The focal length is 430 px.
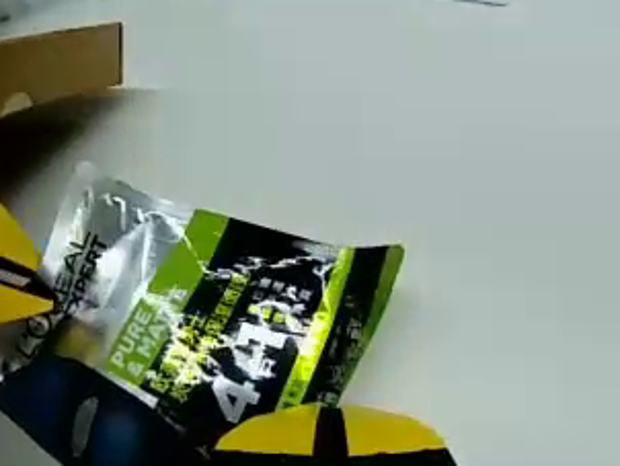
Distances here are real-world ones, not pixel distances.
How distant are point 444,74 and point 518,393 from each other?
0.165 m

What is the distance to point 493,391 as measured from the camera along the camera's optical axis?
11.9cm

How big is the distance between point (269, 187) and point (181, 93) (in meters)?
0.107

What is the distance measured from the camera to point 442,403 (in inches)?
4.75

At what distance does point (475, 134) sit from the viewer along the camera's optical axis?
0.183 metres

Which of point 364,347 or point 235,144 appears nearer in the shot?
point 364,347

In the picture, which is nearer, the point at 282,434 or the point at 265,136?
the point at 282,434

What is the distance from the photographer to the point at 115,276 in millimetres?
160

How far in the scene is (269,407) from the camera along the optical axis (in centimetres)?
13.3

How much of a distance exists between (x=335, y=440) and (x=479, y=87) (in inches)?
7.26

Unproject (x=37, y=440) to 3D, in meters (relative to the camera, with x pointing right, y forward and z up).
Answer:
(-0.106, 0.129, -0.081)

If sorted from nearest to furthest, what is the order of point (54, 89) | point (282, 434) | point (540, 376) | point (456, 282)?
point (282, 434) → point (540, 376) → point (456, 282) → point (54, 89)

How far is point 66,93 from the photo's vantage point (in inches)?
8.11

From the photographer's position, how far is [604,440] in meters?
0.100

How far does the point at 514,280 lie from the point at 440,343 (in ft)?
0.118

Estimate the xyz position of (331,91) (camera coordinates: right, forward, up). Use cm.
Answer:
(1.1, 21.8, 7.4)

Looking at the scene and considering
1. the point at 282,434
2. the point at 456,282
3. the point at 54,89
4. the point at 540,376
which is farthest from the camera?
the point at 54,89

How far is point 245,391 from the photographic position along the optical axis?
0.137m

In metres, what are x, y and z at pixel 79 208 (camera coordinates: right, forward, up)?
(-0.097, 0.164, 0.010)

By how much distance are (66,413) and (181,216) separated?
0.297 feet

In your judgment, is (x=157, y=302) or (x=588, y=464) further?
(x=157, y=302)

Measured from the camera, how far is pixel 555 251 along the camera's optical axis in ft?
0.467
